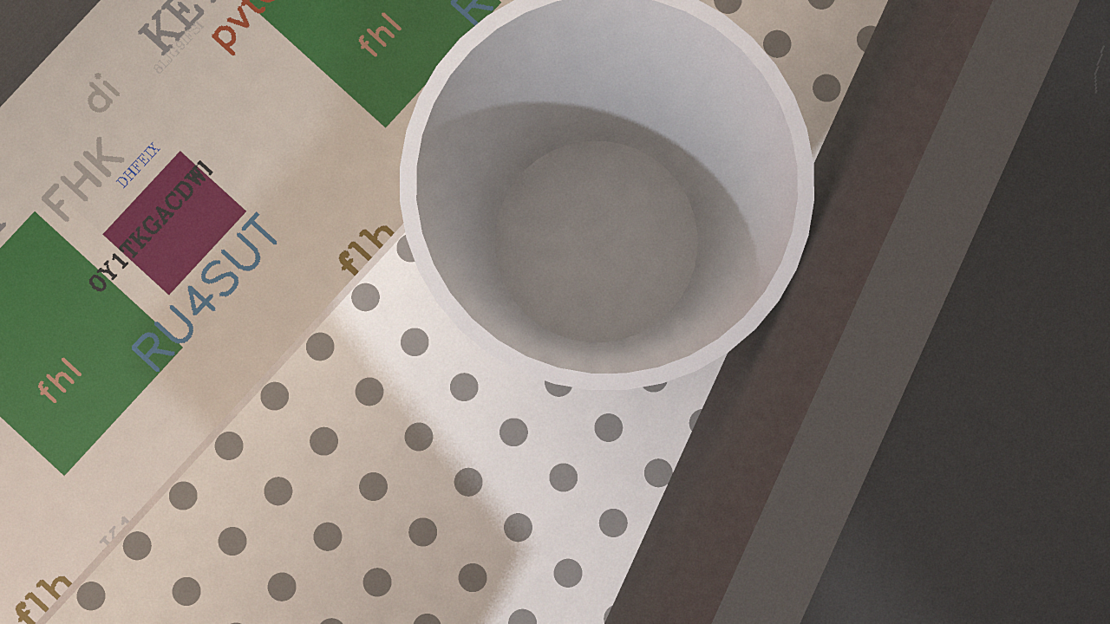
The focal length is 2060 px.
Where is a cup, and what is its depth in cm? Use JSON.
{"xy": [606, 188], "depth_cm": 47.3}
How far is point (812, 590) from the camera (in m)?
0.252
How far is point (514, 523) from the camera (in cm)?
47.1
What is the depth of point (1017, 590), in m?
0.467
